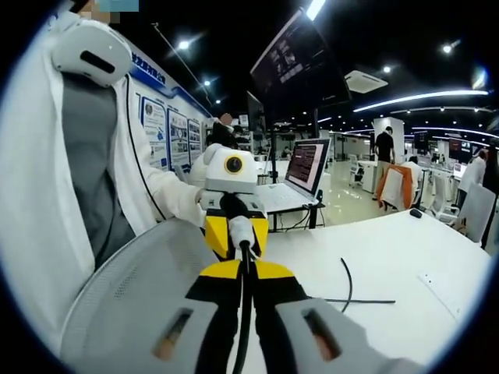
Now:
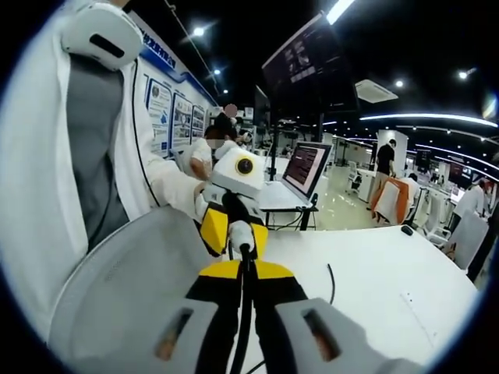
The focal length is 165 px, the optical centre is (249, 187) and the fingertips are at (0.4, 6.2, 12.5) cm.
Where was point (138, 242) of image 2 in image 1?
[146, 257]
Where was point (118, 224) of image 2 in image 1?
[124, 240]
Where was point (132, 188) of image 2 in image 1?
[135, 202]
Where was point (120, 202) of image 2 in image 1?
[125, 218]
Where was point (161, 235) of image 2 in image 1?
[169, 248]
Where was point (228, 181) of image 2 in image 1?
[221, 183]
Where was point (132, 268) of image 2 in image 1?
[143, 283]
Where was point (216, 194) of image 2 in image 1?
[213, 200]
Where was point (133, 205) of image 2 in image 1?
[138, 220]
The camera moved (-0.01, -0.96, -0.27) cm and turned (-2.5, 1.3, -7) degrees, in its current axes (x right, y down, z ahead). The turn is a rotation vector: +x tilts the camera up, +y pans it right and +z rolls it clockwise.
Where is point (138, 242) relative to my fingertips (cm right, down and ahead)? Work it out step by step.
Match in image 1: (146, 257)
Lens distortion: too large to triangulate
Depth ≈ 22.4 cm
Right of the camera ≈ -19.0 cm
Down from the camera ≈ 9.5 cm
Offset = (right, down, depth) - fingertips = (-19.0, 9.5, 22.4) - (0.4, 6.2, 12.5) = (-19.4, 3.3, 9.9) cm
Between the fingers? no
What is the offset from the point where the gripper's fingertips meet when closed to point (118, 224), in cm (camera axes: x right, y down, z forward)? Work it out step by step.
Match in image 1: (124, 240)
Lens distortion: too large to triangulate
Depth ≈ 20.7 cm
Right of the camera ≈ -22.1 cm
Down from the camera ≈ 6.2 cm
Offset = (right, down, depth) - fingertips = (-22.1, 6.2, 20.7) - (0.4, 6.2, 12.5) = (-22.5, 0.0, 8.2) cm
Between the fingers? no
